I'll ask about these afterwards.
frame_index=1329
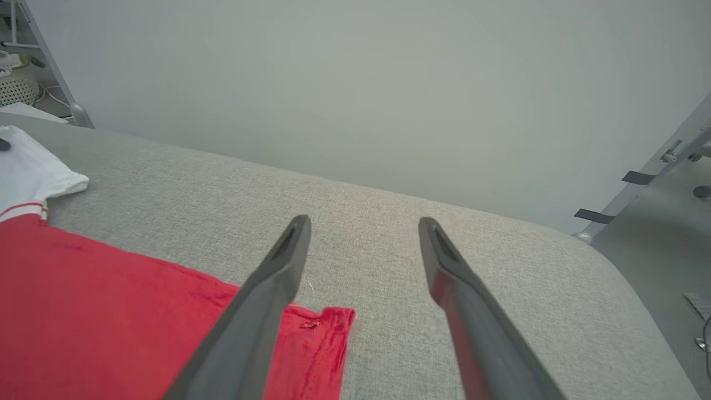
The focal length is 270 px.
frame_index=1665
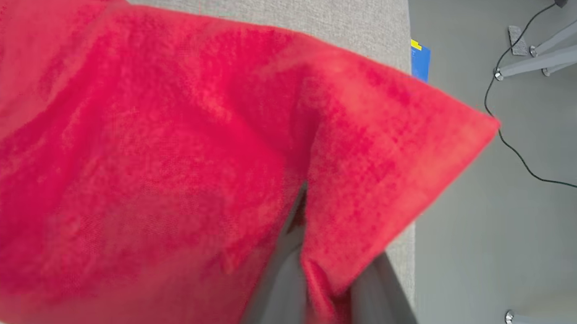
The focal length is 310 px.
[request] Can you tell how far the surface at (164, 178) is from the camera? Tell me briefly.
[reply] 0.145 m or so.
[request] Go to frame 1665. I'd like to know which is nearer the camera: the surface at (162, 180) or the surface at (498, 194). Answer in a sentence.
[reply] The nearer one is the surface at (162, 180).
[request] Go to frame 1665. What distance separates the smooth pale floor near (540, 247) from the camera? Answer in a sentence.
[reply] It's 1.024 m away.
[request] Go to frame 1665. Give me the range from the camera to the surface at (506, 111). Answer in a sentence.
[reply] It's roughly 1.054 m from the lens.
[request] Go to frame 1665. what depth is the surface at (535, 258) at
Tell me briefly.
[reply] Roughly 1.009 m from the viewpoint.
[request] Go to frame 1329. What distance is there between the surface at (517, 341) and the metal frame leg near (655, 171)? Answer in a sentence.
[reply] I get 0.563 m.
